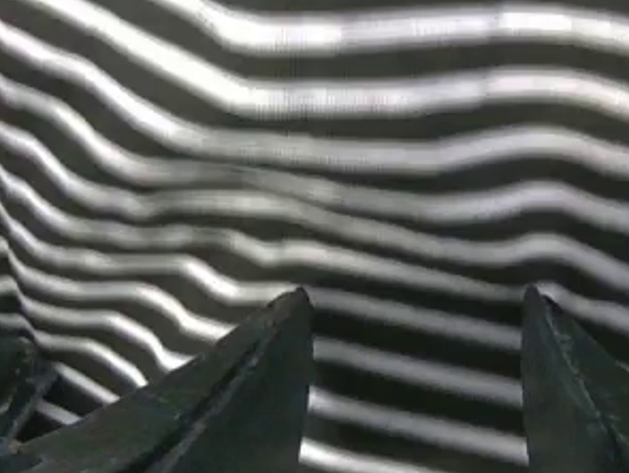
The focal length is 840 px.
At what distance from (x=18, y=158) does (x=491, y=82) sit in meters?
0.087

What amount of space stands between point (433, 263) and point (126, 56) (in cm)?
6.0

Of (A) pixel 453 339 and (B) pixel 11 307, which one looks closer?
(A) pixel 453 339

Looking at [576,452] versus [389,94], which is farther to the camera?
[389,94]

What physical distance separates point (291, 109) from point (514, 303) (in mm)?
50

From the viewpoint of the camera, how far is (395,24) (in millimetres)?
125

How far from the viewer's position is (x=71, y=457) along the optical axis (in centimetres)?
8.2

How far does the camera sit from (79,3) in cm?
14.0

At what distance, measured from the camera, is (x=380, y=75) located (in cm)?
12.8

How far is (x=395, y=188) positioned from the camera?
135 millimetres

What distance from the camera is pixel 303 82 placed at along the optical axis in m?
0.131

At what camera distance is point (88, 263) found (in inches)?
6.50

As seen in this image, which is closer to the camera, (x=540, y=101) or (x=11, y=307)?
(x=540, y=101)

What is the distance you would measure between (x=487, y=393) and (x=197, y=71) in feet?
0.247

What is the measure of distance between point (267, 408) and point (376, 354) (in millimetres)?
40

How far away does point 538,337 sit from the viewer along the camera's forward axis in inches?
4.85

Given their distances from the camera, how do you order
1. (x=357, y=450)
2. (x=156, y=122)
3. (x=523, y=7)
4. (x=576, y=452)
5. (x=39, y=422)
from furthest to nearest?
(x=39, y=422) > (x=357, y=450) > (x=156, y=122) > (x=523, y=7) > (x=576, y=452)

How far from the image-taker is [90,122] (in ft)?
0.483

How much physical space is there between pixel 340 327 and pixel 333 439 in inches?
0.99

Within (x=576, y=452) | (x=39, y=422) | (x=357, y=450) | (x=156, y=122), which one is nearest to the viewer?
(x=576, y=452)

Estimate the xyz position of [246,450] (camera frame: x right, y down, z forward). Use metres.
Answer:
(-0.008, 0.026, 0.106)

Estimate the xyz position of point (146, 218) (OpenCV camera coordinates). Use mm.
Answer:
(-29, -3, 154)

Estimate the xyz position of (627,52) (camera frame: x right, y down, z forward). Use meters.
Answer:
(0.045, -0.027, 0.115)
